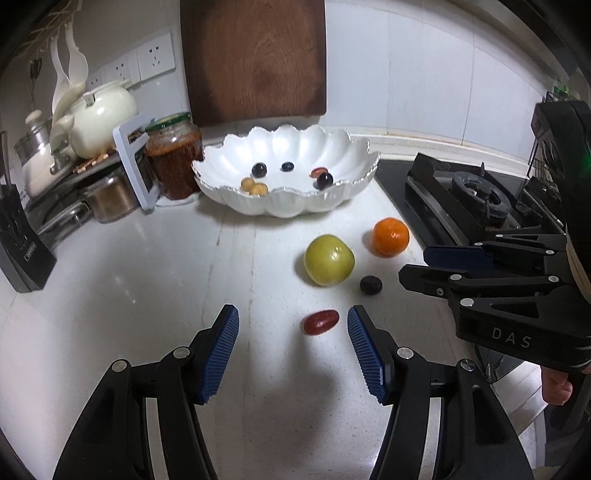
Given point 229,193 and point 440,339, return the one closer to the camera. point 440,339
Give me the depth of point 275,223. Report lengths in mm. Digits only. 300
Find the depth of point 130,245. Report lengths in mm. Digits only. 290
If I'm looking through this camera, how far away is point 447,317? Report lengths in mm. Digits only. 183
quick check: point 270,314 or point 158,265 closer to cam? point 270,314
